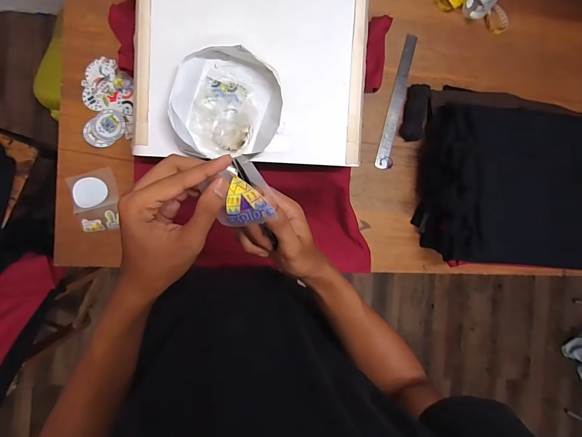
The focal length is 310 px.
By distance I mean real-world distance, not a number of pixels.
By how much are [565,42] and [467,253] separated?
625 millimetres

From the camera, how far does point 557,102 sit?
2.762 feet

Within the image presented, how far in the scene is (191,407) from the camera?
38.1 cm

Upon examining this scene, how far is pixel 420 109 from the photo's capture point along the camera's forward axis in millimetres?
741

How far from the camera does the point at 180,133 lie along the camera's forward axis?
46.8 cm

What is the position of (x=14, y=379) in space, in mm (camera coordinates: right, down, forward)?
(-808, 467, 871)

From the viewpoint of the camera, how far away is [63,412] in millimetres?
285

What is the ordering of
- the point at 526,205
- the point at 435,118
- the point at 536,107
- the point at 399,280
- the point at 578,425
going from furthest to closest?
the point at 578,425
the point at 399,280
the point at 526,205
the point at 536,107
the point at 435,118

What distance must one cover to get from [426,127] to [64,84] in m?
0.81

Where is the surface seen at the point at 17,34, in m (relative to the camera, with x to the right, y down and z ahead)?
(-1.201, -0.807, 1.227)

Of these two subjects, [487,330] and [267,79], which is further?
[487,330]

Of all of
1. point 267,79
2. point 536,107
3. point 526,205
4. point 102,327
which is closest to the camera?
point 102,327

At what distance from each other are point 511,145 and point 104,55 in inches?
47.29

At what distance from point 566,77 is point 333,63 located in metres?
0.69

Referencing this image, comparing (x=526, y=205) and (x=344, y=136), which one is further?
(x=526, y=205)

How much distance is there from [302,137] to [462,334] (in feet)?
5.54

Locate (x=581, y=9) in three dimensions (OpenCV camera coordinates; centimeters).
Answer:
(72.5, -52.8, 81.5)

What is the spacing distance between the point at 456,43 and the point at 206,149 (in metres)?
0.66

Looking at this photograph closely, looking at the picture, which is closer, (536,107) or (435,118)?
(435,118)

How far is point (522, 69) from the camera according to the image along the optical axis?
840mm

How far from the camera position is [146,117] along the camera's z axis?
500mm

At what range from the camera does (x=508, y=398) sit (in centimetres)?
186.0

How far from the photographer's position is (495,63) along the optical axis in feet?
2.64
